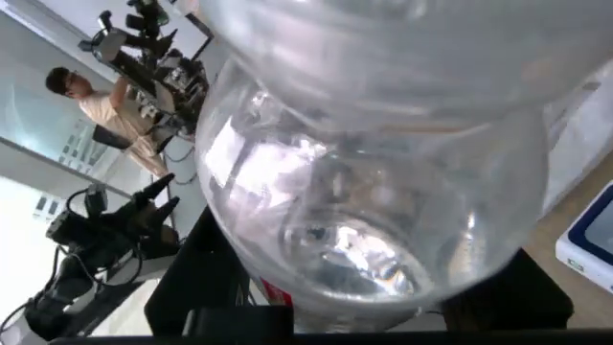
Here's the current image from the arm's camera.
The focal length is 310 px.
Prompt: Give me the direct distance from the point at x=143, y=123 to the point at x=26, y=104. (in feet)
Response: About 3.1 ft apart.

Prompt: Estimate the camera's range to the point at x=143, y=123. (in feet)
Response: Approximately 7.5 ft.

Prompt: Along the viewing direction, how far away is the point at x=23, y=73 in feet?
Response: It's 7.7 ft away.

Prompt: Under 15 ft from the camera, the point at x=22, y=47? Return a boolean.
Response: True

Prompt: is the point at x=537, y=243 closer than 3.2 ft to the camera
Return a boolean.
Response: True

Prompt: Estimate the distance between the camera and the point at x=95, y=109. (in feet)
Response: 7.3 ft.

